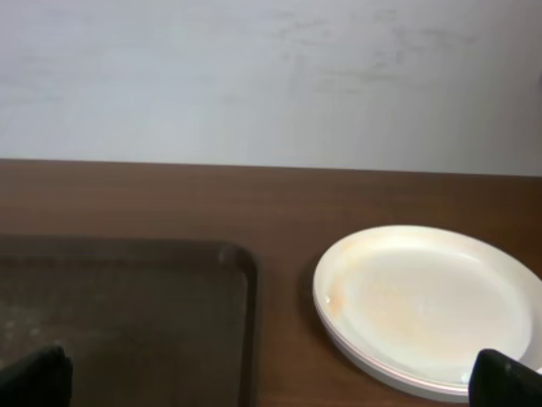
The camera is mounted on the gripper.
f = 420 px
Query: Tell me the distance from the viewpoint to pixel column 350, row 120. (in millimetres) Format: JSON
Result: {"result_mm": 587}
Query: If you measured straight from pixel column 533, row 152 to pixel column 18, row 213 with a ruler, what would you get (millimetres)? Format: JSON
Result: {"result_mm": 686}
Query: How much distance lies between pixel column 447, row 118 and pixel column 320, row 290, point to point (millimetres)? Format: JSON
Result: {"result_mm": 365}
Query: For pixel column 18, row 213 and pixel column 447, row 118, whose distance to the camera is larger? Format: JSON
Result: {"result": "pixel column 447, row 118"}
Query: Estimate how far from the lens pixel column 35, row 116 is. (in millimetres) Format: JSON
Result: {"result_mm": 591}
